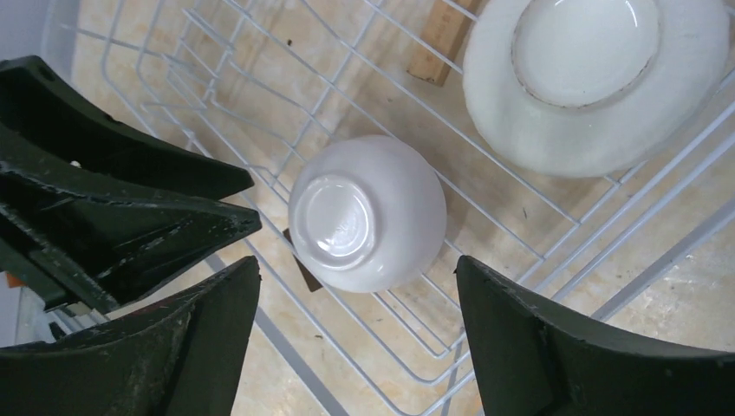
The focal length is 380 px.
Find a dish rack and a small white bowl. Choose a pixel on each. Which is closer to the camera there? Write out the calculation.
Dish rack: pixel (220, 47), depth ≈ 36.3 cm
Small white bowl: pixel (366, 204), depth ≈ 21.3 cm
Comparison: 21.3 < 36.3
Closer: small white bowl
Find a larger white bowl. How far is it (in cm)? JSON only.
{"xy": [593, 73], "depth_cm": 14.9}
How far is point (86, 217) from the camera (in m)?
0.17
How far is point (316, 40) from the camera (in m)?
0.31
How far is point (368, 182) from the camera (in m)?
0.22
